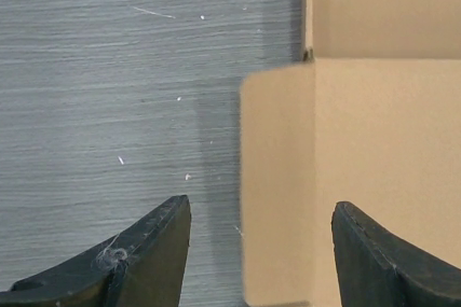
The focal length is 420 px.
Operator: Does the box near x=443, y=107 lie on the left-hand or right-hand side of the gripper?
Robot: Right!
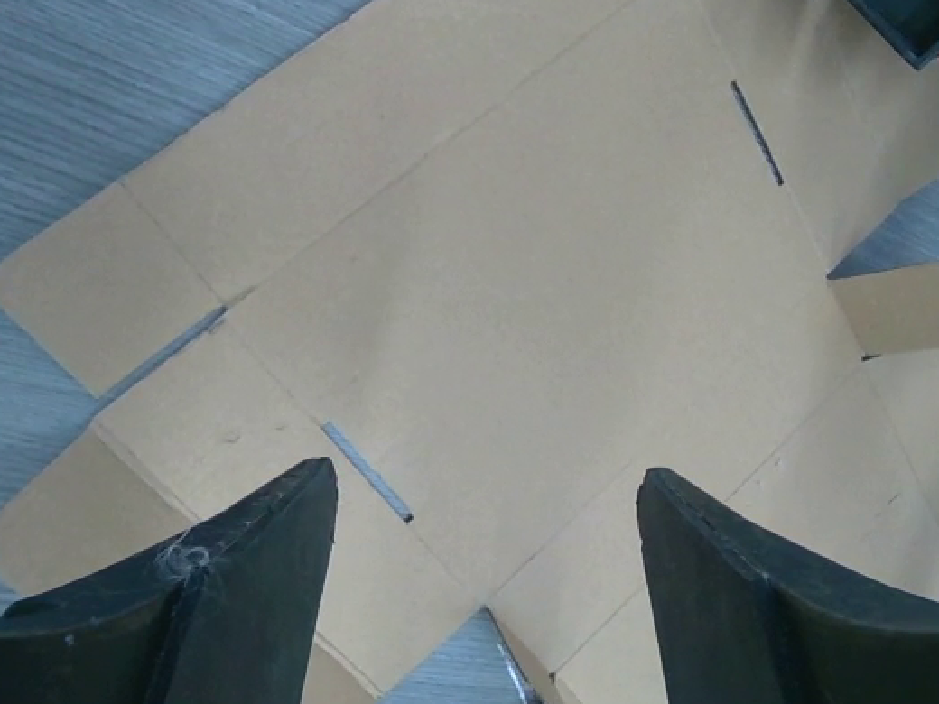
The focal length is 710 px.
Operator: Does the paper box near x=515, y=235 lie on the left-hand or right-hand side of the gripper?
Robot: Right!
